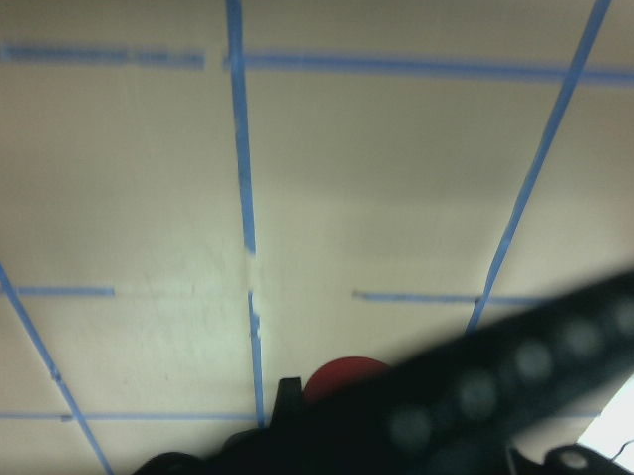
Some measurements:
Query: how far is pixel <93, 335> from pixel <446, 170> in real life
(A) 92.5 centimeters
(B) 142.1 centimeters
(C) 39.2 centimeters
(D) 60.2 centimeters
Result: C
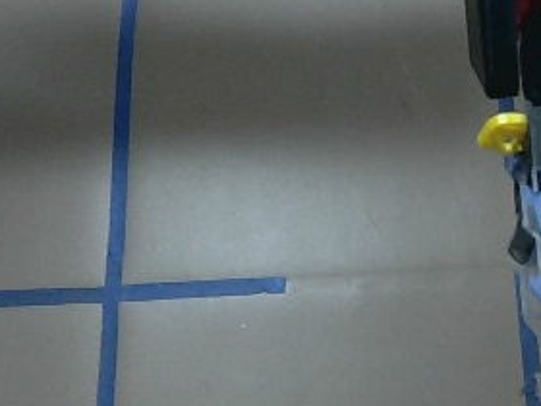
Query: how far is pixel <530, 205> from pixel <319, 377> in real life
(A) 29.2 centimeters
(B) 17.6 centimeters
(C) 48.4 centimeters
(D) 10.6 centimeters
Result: A
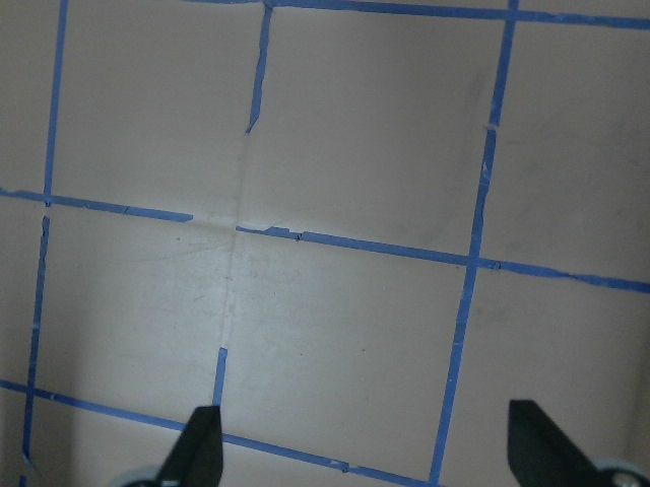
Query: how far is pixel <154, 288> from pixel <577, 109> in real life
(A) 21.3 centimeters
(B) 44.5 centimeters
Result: B
